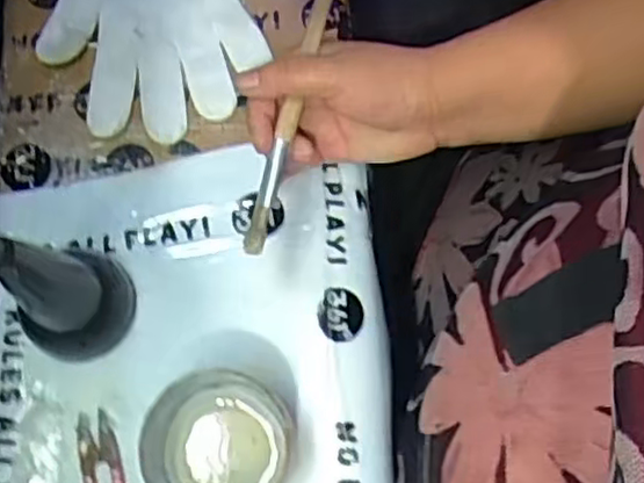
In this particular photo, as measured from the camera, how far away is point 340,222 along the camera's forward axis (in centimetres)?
50.8

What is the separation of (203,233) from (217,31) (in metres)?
0.15

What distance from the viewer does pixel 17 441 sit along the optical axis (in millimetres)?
462

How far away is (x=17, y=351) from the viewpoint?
0.48 meters

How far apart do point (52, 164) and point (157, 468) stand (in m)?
0.22

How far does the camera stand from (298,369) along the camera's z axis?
1.576ft

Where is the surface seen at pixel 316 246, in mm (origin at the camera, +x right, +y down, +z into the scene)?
(-5, 3, 503)

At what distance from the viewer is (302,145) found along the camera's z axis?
1.468 feet

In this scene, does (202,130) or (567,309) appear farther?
(202,130)

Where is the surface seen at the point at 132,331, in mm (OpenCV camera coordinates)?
(-119, 56, 485)

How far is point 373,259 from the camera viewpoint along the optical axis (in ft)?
1.66

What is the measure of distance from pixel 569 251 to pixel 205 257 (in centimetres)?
23.7

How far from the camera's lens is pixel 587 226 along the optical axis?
35.9 centimetres

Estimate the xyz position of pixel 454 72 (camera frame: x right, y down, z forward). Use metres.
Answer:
(0.073, -0.095, 0.444)

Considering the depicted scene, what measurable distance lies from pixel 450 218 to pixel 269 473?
0.29 metres

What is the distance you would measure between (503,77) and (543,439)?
0.690 feet

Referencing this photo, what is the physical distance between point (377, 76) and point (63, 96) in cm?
23.3

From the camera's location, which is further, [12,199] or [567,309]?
[12,199]

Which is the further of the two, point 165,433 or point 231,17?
point 231,17

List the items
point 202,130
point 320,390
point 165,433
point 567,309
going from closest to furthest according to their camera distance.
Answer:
point 567,309 → point 165,433 → point 320,390 → point 202,130

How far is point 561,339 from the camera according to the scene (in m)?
0.33

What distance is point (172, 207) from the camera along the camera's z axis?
51.0cm

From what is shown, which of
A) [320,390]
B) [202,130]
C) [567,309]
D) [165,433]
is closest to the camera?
[567,309]
